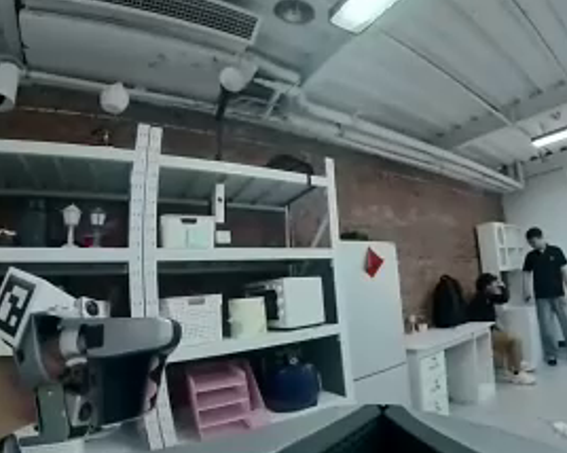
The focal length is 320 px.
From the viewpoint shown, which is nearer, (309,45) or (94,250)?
(94,250)

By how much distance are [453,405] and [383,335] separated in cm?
137.4

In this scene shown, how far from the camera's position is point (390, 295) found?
1.996 metres

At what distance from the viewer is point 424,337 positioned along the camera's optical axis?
8.208 ft

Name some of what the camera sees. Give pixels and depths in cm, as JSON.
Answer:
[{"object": "shelving", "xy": [254, 341], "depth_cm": 150.9}]

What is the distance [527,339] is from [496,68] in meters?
2.932

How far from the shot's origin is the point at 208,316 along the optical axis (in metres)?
1.484

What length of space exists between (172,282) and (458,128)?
3.227 m

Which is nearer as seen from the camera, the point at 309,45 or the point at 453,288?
the point at 309,45

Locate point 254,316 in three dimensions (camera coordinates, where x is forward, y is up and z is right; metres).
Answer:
(1.592, -0.442, -0.153)

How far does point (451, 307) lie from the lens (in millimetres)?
2760

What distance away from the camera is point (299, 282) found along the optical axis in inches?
66.98

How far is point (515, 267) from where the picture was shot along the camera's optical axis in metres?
3.526

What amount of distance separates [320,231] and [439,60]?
65.89 inches

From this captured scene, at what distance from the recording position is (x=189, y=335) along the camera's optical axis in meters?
1.418

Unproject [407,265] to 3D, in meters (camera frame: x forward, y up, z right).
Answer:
(3.010, -0.388, 1.224)

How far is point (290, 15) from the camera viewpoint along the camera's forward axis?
4.849ft

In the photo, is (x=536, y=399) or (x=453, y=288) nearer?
(x=536, y=399)
